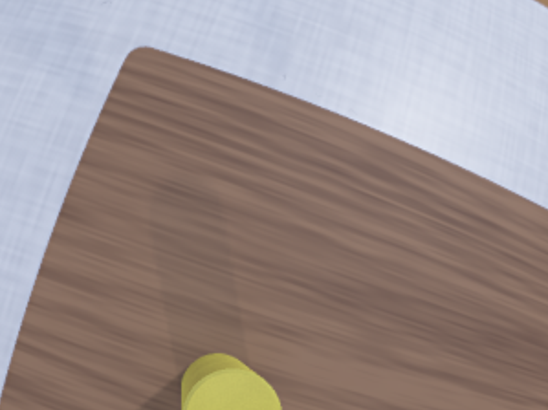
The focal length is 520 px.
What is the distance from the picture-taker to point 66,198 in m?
0.238

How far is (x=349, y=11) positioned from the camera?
288 mm

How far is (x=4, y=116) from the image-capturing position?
0.241 m

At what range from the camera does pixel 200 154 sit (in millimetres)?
254

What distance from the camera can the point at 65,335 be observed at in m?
0.224
